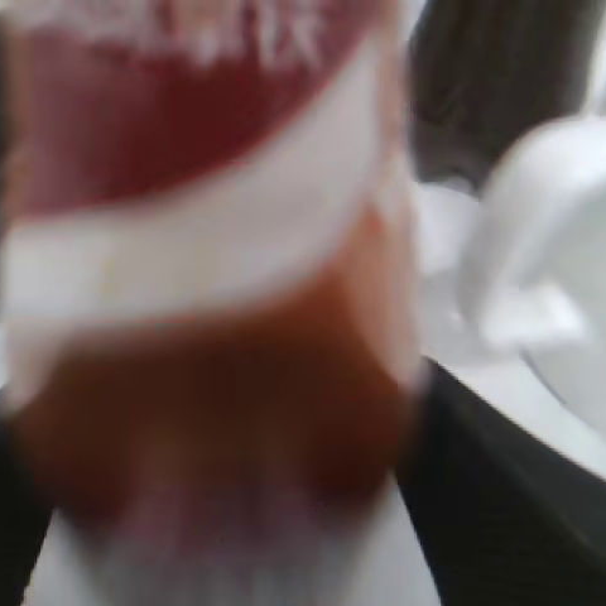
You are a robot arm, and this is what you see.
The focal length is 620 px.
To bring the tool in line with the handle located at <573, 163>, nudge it right.
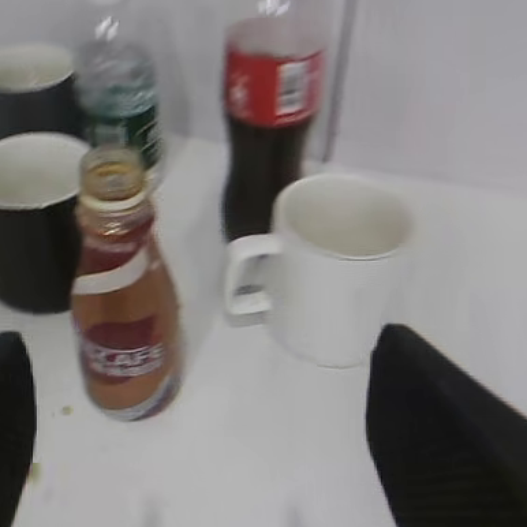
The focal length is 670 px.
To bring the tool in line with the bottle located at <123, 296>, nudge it left.
